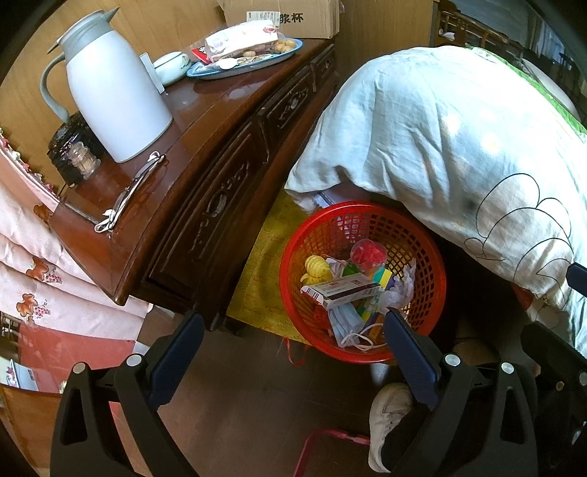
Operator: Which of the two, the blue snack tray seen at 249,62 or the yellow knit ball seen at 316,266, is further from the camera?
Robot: blue snack tray
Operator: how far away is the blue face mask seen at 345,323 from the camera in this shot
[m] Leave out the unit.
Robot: 0.277
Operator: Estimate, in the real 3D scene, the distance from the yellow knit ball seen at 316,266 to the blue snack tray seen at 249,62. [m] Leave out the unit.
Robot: 0.480
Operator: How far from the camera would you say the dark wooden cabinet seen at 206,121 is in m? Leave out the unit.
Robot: 0.301
